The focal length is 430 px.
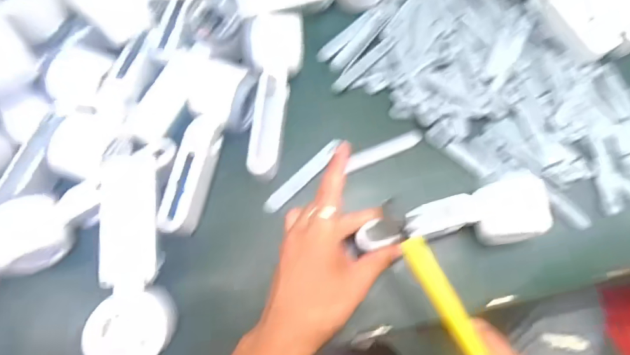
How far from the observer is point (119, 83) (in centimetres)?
41.4

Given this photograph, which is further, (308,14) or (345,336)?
(308,14)

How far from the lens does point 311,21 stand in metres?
0.472

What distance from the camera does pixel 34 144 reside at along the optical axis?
1.274 feet

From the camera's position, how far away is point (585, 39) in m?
0.438

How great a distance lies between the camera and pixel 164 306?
352 mm

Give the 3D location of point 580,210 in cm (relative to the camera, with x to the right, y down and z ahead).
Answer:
(26.0, 3.2, 40.8)

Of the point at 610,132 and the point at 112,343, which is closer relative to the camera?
the point at 112,343

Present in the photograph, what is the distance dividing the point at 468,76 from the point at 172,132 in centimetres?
30.4

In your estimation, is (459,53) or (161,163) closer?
(161,163)

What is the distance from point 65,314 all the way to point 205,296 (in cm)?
14.3

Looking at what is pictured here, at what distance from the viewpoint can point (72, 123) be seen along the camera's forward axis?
0.396 meters

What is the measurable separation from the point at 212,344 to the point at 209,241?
0.327ft

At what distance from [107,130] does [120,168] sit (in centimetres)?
5.4

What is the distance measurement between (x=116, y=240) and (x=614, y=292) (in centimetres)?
129.6

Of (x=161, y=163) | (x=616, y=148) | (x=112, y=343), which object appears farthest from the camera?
(x=616, y=148)

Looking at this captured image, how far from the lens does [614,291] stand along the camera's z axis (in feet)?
3.775

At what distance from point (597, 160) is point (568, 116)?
5.3 cm

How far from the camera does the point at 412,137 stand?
425mm

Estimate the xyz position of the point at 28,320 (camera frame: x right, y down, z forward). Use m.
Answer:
(-0.264, 0.132, 0.405)

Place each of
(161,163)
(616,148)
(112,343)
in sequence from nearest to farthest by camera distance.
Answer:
(112,343) → (161,163) → (616,148)

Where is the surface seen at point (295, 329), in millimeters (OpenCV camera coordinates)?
(-15, 116, 329)

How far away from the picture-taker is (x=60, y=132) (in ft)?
1.280
